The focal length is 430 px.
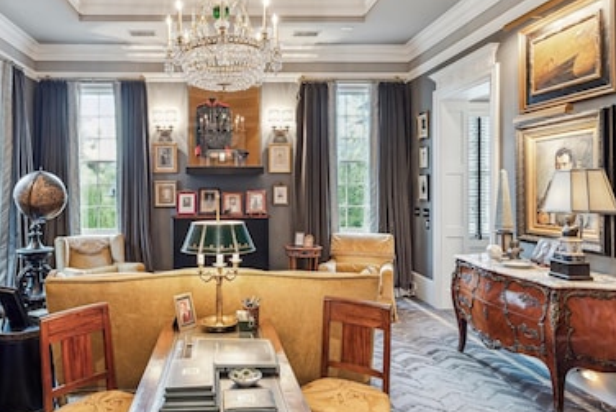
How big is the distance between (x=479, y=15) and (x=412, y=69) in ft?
5.27

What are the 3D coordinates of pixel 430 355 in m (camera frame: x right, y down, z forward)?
(1.09, 1.41, 4.43)

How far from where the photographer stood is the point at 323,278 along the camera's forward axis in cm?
301

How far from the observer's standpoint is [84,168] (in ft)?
19.3

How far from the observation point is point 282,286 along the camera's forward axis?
2996mm

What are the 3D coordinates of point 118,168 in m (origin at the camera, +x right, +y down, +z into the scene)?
(-2.70, -0.54, 5.76)

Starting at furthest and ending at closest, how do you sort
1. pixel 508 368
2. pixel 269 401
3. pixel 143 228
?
pixel 143 228 → pixel 508 368 → pixel 269 401

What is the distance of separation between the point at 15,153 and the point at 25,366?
324 cm

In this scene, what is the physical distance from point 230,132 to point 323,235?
6.56 ft

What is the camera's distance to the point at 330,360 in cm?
273

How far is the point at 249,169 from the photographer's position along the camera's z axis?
6.18 m

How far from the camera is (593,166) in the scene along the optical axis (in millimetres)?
3729

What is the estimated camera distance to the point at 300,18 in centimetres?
528

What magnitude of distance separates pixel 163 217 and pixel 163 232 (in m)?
0.22

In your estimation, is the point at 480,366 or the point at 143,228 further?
the point at 143,228

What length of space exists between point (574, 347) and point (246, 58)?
3052 mm

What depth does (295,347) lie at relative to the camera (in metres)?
3.00

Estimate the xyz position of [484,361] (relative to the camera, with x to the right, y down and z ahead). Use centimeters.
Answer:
(154, 142, 437)

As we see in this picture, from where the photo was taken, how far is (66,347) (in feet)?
6.66

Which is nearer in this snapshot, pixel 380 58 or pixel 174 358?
pixel 174 358

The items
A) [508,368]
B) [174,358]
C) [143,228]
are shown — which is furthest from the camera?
[143,228]

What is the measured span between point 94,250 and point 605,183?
16.7 ft
